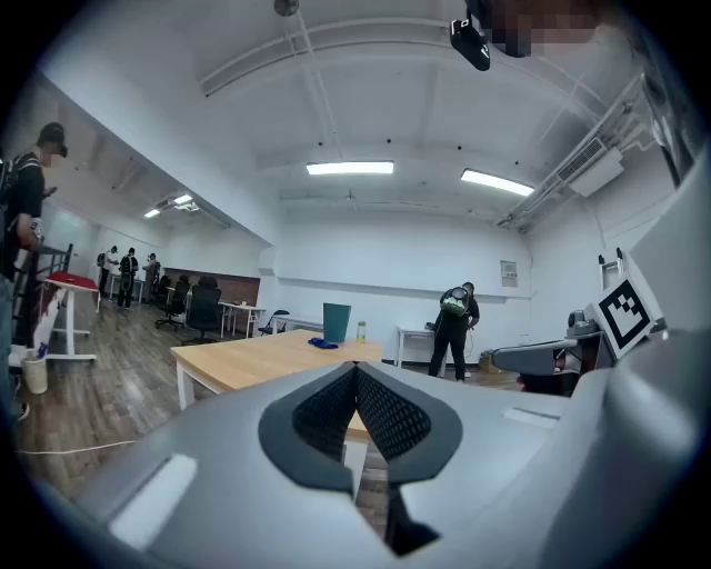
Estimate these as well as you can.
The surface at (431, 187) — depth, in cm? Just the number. 274.5
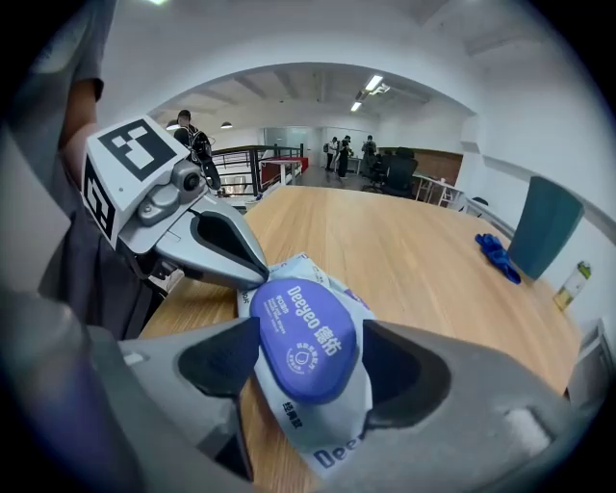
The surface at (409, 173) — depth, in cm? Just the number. 203.9
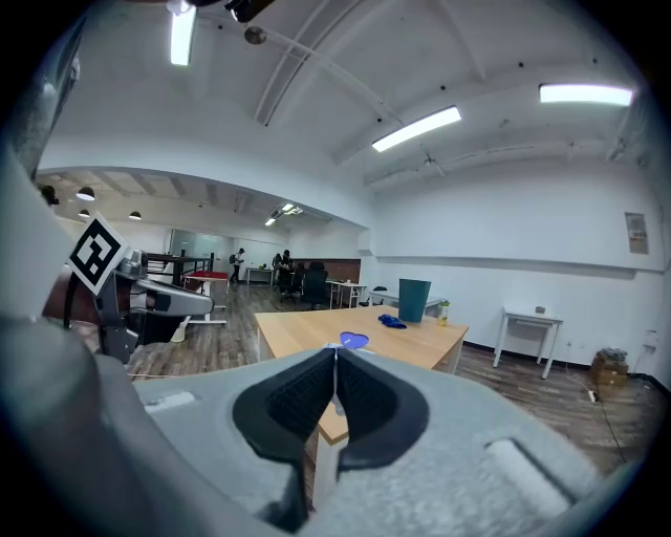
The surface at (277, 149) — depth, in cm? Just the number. 215.1
